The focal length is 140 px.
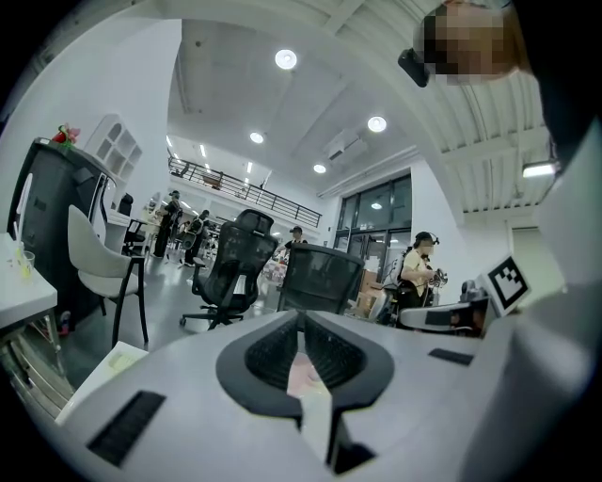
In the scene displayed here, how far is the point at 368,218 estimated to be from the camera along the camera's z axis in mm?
5034

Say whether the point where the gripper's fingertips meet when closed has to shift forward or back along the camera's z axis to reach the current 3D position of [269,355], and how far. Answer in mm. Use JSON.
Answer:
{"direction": "back", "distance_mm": 43}

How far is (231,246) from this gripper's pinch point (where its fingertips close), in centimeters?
103.6

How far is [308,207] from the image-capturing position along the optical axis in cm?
706.5

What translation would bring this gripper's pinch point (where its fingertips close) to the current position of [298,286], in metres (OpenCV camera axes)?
(-0.013, 0.261, 0.845)

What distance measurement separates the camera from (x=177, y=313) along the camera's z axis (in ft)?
3.619

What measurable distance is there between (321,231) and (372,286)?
3768 millimetres

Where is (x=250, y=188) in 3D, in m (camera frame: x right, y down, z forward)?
(-2.155, -2.318, 5.920)

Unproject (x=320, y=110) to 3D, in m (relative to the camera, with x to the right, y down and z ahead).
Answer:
(0.716, -4.480, 3.854)

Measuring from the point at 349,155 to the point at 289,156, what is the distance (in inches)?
108.75

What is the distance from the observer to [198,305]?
4.807 feet

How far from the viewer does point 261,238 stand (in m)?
1.122

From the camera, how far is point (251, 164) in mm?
6176

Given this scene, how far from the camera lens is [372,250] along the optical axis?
14.756 feet

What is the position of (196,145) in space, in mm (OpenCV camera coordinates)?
(-4803, -4457, 5029)

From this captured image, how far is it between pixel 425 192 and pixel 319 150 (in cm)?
441.7

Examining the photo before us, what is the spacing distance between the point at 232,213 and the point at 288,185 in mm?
2942

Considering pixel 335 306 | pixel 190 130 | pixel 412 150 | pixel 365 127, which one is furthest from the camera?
pixel 190 130

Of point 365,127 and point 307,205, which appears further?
point 307,205

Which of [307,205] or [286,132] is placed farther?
[307,205]

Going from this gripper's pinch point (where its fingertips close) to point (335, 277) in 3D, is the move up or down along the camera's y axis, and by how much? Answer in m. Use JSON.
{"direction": "down", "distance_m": 0.186}

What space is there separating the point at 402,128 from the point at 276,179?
547.6 centimetres

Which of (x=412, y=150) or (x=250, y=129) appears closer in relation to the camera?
(x=412, y=150)

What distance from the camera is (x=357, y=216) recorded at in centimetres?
558.5

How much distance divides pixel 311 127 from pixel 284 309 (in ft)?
19.843

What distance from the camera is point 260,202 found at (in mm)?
6179

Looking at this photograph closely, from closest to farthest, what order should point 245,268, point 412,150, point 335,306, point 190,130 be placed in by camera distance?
point 335,306
point 245,268
point 412,150
point 190,130
